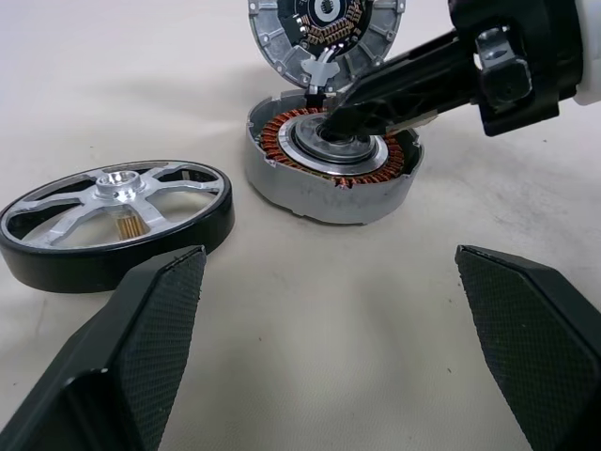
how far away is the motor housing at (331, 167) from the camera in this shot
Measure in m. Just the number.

0.178

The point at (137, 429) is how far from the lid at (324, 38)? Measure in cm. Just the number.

20.5

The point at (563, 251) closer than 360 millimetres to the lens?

Yep.

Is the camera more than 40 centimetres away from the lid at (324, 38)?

Nope.

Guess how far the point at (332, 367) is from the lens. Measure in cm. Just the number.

12.7

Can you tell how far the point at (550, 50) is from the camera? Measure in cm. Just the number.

12.4

